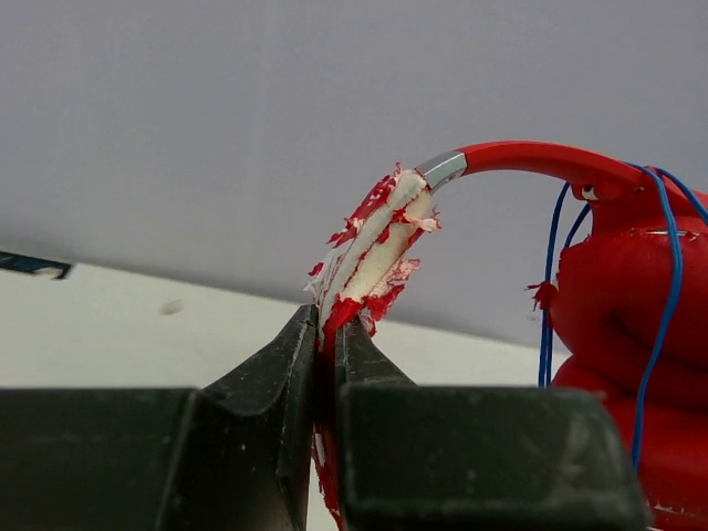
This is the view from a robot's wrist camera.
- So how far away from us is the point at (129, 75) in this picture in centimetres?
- It's about 43.9 centimeters away.
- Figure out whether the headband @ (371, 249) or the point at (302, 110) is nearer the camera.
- The headband @ (371, 249) sits closer.
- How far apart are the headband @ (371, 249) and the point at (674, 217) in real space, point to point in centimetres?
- About 10.6 centimeters apart.
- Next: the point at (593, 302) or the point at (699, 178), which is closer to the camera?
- The point at (593, 302) is the nearer one.
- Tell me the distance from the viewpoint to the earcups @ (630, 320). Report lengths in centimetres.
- The depth is 15.3 centimeters.
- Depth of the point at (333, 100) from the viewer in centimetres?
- Depth: 44.6 centimeters.
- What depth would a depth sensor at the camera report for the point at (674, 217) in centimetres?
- I'd estimate 14.4 centimeters.
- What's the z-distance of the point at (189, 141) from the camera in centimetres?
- Somewhere near 49.0 centimeters.
